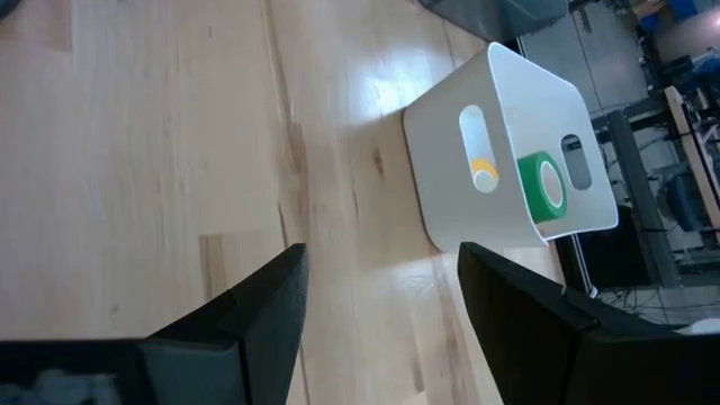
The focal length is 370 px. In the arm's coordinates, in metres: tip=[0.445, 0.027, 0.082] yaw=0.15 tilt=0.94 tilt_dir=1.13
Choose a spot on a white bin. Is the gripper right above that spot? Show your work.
White bin: pixel (521, 105)
Where the gripper would land: (259, 296)
Gap right in the image ≈ 0.234 m
Gap up in the image ≈ 0.199 m
Image right, in the arm's axes = (cos(yaw), sin(yaw)) = (cos(0.15), sin(0.15)) = (0.989, 0.149)
Image up, in the arm's axes = (-sin(yaw), cos(yaw)) = (-0.149, 0.989)
Move = gap right × image right + gap up × image up = 0.234 × (0.989, 0.149) + 0.199 × (-0.149, 0.989) = (0.202, 0.232) m
New position = tip + move = (0.445, 0.027) + (0.202, 0.232) = (0.647, 0.259) m
Length of the move = √(0.202² + 0.232²) = 0.308 m
Lined up (within 0.02 m)? 0.308 ≥ 0.02, so no
